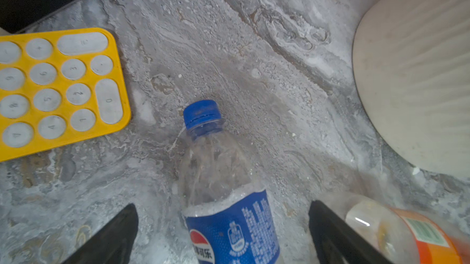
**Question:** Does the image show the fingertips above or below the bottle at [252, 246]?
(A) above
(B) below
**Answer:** A

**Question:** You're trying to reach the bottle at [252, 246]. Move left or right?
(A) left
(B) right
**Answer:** B

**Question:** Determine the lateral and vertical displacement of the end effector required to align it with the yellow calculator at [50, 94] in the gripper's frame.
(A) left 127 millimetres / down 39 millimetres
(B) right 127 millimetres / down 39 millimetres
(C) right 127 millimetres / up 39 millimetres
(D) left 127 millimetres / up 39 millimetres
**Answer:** D

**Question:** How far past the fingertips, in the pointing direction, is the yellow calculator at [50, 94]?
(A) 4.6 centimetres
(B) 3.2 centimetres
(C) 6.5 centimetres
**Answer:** C

